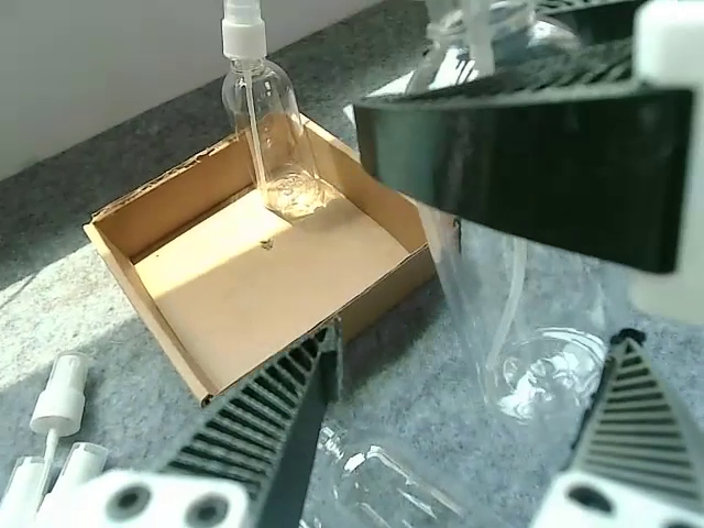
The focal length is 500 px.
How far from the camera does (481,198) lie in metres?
0.072

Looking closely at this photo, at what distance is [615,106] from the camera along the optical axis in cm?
5.2

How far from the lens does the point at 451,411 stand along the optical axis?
245 mm

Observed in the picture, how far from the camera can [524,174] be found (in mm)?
64

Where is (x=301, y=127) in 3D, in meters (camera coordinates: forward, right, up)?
(0.319, -0.032, 0.087)

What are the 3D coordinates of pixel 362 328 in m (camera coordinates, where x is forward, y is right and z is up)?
(0.271, 0.006, -0.036)

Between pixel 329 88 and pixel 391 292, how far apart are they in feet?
0.750

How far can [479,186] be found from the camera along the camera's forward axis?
0.234 feet

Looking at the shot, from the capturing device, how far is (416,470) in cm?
23.1

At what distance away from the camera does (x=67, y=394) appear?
25.7 centimetres

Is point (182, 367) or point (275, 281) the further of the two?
point (275, 281)

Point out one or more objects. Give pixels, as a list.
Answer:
- capped spray bottle (518,308)

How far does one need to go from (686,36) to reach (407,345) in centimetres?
23.2

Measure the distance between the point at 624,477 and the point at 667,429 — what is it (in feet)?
0.046

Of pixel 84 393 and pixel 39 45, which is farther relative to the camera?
pixel 39 45

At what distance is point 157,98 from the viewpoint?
1.417 feet

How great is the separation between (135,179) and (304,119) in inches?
5.70

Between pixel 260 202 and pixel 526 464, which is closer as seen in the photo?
pixel 526 464
